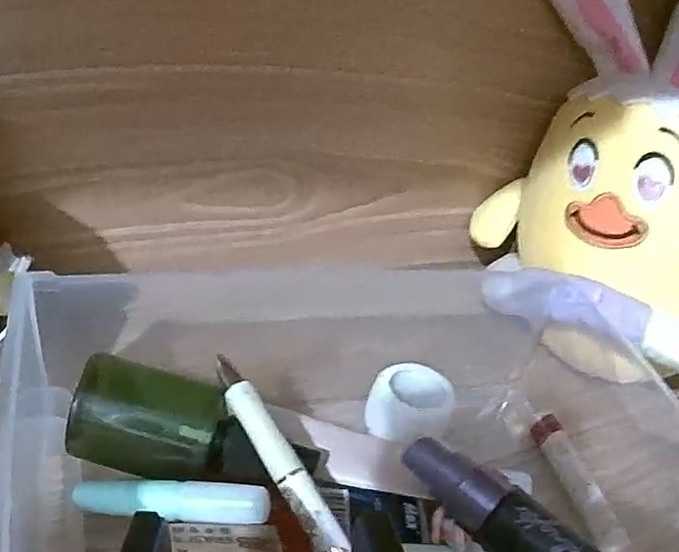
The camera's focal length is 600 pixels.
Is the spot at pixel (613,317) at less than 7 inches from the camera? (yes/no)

no

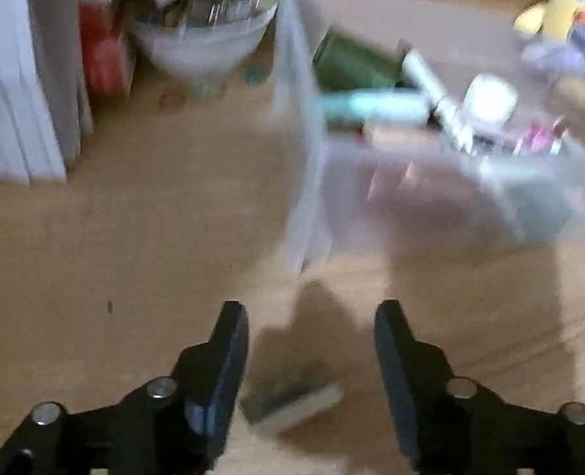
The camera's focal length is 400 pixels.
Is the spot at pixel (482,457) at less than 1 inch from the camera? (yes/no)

no

